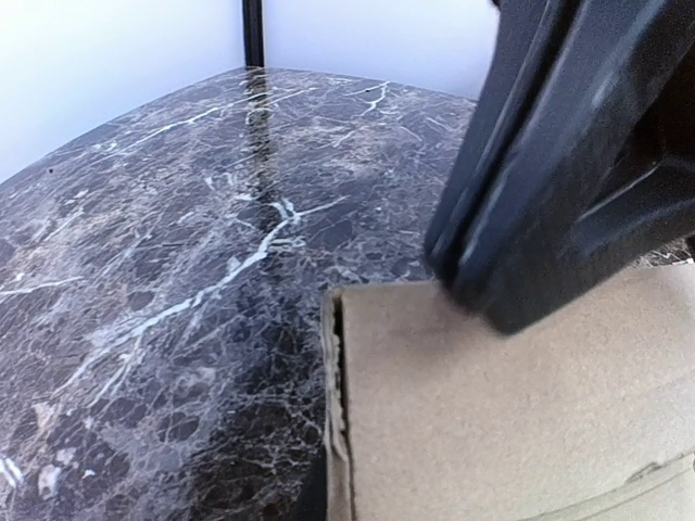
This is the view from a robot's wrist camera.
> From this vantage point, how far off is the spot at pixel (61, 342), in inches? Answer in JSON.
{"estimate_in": 6.5}
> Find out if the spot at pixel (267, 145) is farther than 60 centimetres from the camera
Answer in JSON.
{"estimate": false}
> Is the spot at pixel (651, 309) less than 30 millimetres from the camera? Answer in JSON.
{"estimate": false}
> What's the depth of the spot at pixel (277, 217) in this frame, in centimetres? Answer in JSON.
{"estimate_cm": 25.2}
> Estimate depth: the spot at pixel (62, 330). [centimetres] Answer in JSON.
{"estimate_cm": 17.1}
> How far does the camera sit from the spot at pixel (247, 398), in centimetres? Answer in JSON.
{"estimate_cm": 15.1}
